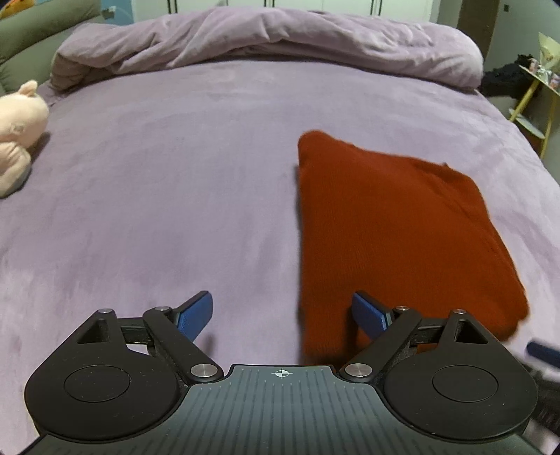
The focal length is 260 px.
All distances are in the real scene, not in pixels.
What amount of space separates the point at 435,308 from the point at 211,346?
0.181 m

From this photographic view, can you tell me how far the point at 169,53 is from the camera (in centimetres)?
63.1

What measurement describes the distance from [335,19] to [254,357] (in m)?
0.847

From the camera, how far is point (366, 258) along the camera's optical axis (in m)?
0.196

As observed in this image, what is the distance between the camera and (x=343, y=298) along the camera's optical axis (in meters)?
0.182

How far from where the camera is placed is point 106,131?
415 millimetres

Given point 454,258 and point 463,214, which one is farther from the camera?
point 463,214

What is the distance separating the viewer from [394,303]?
0.172 m

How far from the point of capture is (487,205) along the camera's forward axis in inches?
11.73

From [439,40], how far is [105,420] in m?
1.052

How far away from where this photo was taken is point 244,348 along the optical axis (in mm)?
196

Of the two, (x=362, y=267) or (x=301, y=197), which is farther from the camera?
(x=301, y=197)

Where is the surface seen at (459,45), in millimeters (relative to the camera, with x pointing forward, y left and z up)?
(549, -597, 626)

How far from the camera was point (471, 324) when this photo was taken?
7.6cm

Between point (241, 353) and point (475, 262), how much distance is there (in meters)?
0.225

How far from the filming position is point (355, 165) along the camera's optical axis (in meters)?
0.264

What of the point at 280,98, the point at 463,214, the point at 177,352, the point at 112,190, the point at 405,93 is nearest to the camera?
the point at 177,352

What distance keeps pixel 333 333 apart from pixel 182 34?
2.934ft

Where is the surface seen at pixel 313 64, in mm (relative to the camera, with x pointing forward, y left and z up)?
(629, -93, 477)

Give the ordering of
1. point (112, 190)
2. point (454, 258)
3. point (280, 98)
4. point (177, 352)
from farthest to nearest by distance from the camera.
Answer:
1. point (280, 98)
2. point (112, 190)
3. point (454, 258)
4. point (177, 352)

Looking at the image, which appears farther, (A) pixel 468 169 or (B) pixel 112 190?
(A) pixel 468 169

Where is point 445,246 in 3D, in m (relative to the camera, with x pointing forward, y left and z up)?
(0.204, -0.150, -0.013)

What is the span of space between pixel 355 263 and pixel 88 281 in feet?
0.875
